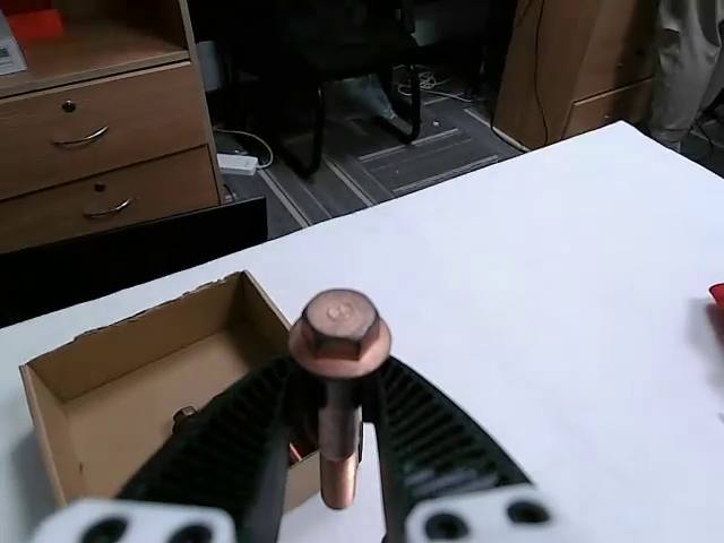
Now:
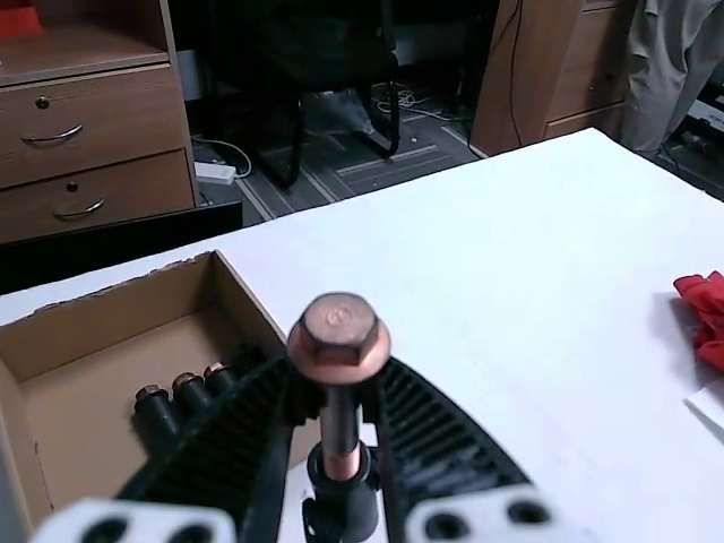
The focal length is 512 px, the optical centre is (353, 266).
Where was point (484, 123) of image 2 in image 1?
[508, 107]
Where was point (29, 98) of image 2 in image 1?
[56, 103]
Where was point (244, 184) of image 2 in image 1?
[267, 175]
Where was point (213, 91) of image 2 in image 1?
[234, 79]
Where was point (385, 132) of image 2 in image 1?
[406, 117]
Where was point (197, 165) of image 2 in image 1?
[219, 157]
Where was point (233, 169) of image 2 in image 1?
[255, 159]
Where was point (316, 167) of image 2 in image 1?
[337, 155]
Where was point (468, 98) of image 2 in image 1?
[492, 78]
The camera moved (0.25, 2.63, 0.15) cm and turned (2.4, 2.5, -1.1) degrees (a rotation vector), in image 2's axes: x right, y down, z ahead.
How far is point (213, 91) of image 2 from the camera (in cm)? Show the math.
Match in image 1: (234, 79)
Lens distortion: small
Corrected for the turn = (234, 79) rotated by (-2.4, -2.5, 1.1) degrees = (216, 99)
Shift in y = 99 − 91 = 8 px, too small to triangulate
Depth by eye ≈ 145.6 cm
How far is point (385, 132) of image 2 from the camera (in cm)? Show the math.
Match in image 1: (406, 117)
Lens distortion: small
Corrected for the turn = (406, 117) rotated by (-2.4, -2.5, 1.1) degrees = (386, 141)
Shift in y = 141 − 132 = 9 px, too small to triangulate
Depth by eye ≈ 151.7 cm
